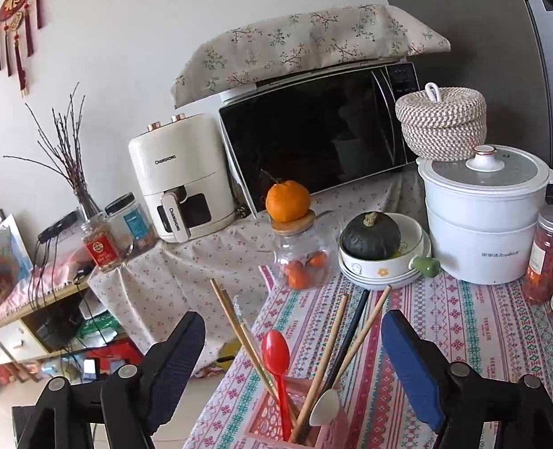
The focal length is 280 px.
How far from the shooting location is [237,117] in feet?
1.674

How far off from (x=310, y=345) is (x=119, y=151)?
0.815 meters

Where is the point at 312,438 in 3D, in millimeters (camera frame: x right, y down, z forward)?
(31, 202, 203)

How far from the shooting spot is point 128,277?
65.9 centimetres

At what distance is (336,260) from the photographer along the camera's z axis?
0.540 meters

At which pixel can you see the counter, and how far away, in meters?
[472, 330], 0.295 meters

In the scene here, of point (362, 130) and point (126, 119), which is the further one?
point (126, 119)

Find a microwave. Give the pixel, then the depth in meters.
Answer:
(320, 141), 0.556 meters

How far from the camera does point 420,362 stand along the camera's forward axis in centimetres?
6.9

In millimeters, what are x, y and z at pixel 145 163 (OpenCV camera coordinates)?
(-309, -145, 588)

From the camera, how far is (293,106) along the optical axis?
0.516m

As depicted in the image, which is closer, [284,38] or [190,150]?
[284,38]

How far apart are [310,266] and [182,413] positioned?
59.2 cm

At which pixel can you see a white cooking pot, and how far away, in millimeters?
(484, 213), 290 millimeters

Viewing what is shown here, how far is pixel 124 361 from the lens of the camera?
2.346ft

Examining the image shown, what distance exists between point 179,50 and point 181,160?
1.393ft

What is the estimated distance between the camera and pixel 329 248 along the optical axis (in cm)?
51.8

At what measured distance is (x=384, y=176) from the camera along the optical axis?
63.2cm

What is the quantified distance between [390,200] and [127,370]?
0.671 metres

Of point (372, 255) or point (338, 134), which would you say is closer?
point (372, 255)
